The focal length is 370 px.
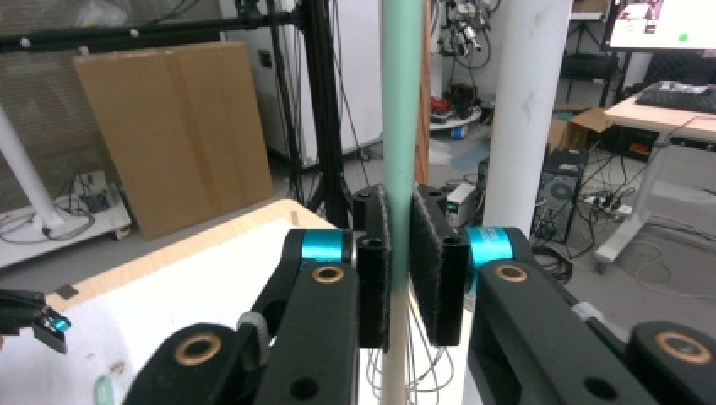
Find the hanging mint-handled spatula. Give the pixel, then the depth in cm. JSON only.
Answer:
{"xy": [401, 127], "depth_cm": 9.0}

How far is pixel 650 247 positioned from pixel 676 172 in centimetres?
90.3

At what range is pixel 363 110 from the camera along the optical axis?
8.294ft

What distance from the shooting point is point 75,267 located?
1.711m

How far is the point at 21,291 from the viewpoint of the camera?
1.253 feet

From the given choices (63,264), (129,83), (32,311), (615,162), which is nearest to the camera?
(32,311)

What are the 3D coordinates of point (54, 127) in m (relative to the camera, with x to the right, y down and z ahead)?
(-1.721, -0.421, 2.063)

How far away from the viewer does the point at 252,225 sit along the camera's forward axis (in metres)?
0.765

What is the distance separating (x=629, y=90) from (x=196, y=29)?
2725 millimetres

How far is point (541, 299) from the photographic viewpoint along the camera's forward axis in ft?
0.200

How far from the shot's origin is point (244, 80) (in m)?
1.886

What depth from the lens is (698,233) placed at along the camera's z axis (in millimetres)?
1637

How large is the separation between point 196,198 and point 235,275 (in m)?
1.504

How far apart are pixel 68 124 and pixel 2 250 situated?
772 millimetres

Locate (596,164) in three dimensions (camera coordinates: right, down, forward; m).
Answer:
(1.515, -0.236, 2.319)

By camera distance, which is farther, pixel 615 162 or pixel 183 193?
pixel 615 162

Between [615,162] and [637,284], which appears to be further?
[615,162]

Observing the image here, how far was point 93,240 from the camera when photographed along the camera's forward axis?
75.00 inches
